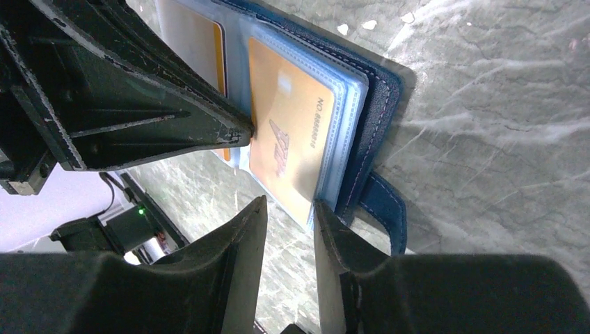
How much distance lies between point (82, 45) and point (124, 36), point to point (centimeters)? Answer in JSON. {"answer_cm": 1.7}
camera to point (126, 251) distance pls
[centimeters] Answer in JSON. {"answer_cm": 47.3}
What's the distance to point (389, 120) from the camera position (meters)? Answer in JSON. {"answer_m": 0.105}
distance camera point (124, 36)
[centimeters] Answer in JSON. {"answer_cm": 11.8}
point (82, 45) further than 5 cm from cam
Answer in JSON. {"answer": true}
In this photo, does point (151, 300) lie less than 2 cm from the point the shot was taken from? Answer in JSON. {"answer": false}
